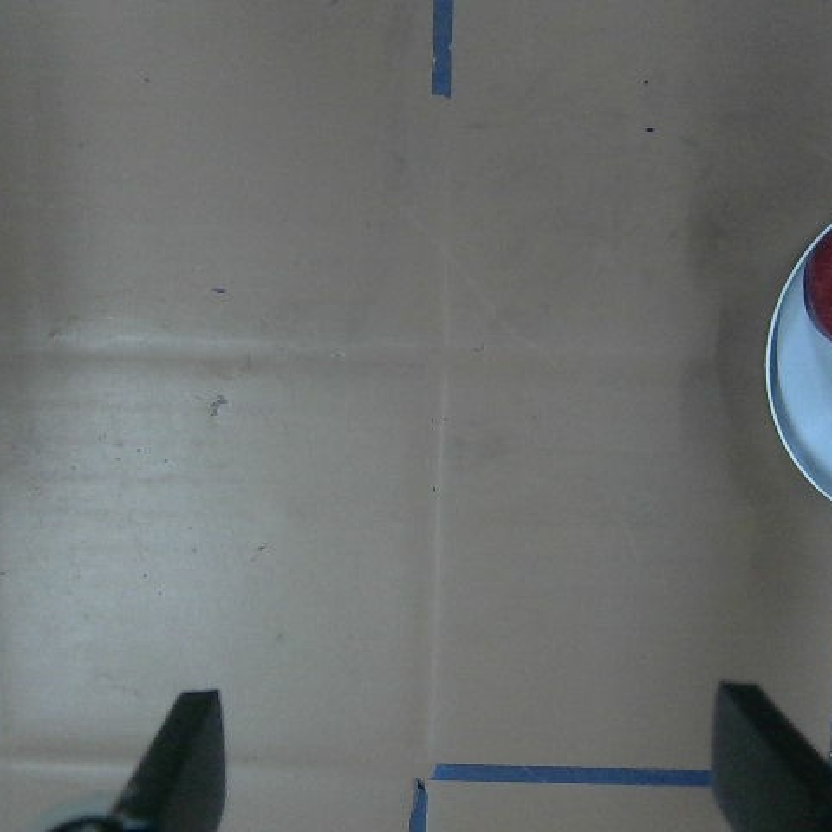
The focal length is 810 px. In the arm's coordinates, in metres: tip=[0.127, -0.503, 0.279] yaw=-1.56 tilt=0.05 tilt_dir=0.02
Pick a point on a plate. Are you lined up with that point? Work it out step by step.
Plate: at (822, 389)
Spot straight below the gripper: (431, 497)
Gap right in the picture: about 0.206 m
Gap up in the picture: about 0.055 m
Picture right, in the arm's axes = (cos(yaw), sin(yaw)) = (cos(-1.56), sin(-1.56)) = (0.011, -1.000)
Picture up, in the arm's axes = (-sin(yaw), cos(yaw)) = (1.000, 0.011)
Move = gap right * picture right + gap up * picture up = 0.206 * (0.011, -1.000) + 0.055 * (1.000, 0.011) = (0.057, -0.205) m
New position = tip + move = (0.127, -0.503) + (0.057, -0.205) = (0.184, -0.708) m
Distance to move = sqrt(0.057^2 + (-0.205)^2) = 0.213 m
Lined up (within 0.02 m)? 0.213 >= 0.02, so no
